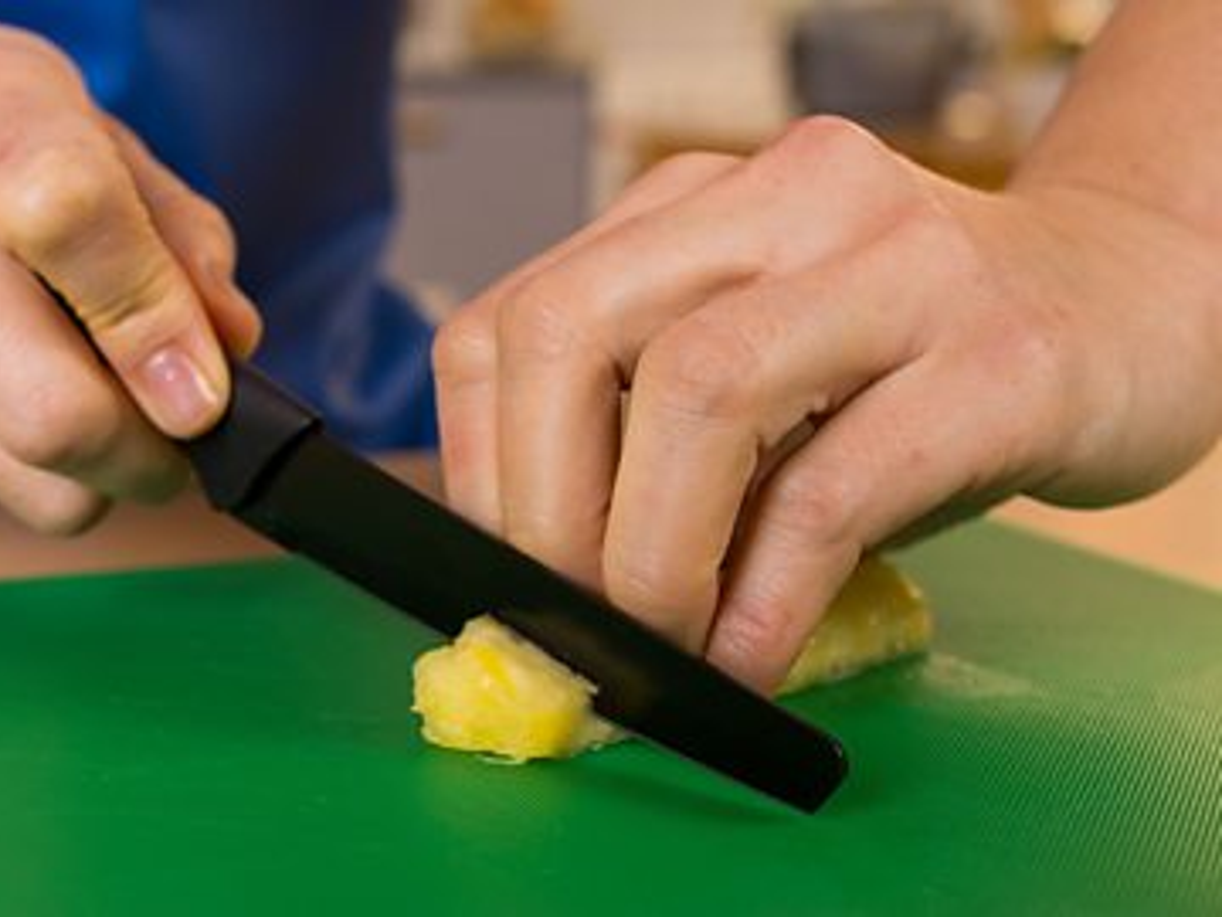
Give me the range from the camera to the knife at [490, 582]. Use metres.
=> Somewhere near 0.594 m.
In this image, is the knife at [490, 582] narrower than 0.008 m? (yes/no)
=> No
